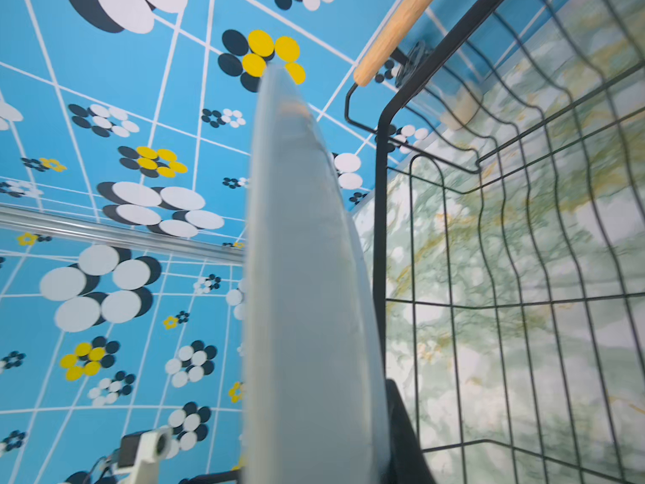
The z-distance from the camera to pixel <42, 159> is 0.578 metres.
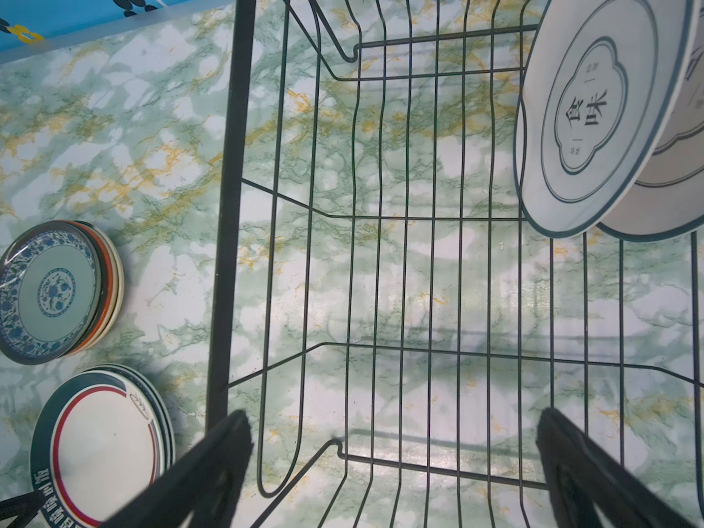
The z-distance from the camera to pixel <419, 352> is 0.286 metres.
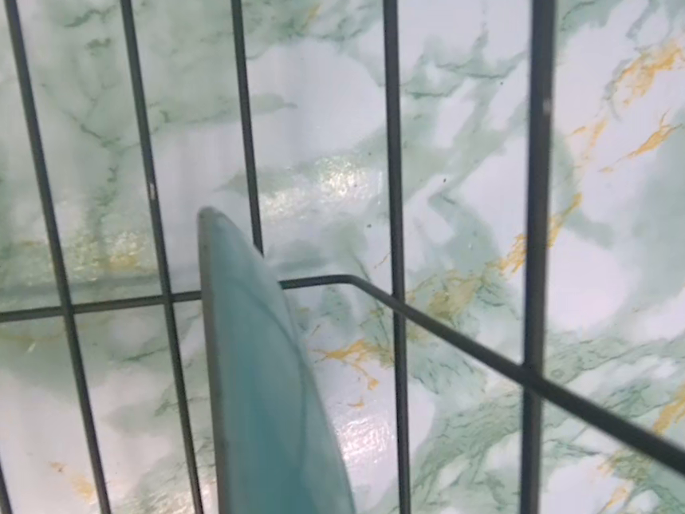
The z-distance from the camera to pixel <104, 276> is 0.162 metres.
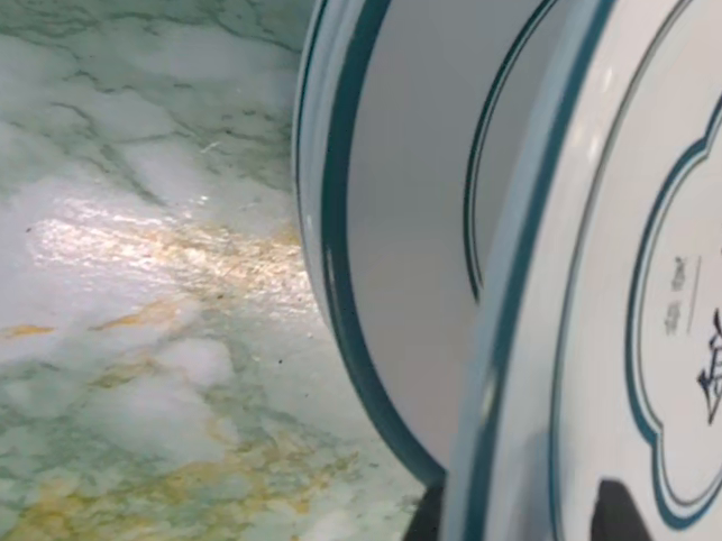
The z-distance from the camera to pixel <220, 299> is 0.177 metres.
